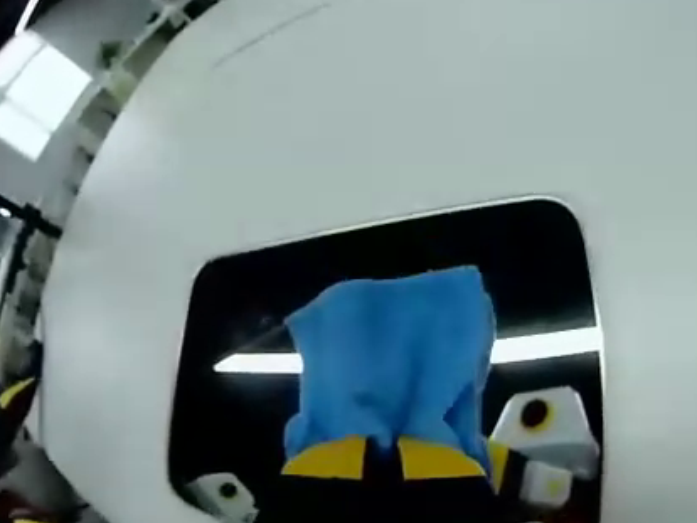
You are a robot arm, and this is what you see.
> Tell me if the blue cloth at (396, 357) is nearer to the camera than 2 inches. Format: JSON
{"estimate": false}
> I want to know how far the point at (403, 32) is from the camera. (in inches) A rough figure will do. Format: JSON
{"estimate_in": 10}
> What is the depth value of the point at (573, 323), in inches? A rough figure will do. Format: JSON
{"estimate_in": 4}
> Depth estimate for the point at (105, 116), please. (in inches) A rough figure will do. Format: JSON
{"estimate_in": 135}
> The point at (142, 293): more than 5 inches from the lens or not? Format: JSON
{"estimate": true}
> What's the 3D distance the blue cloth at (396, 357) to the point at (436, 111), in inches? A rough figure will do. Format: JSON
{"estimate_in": 6}
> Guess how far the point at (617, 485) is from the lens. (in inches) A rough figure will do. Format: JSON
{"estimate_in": 3}
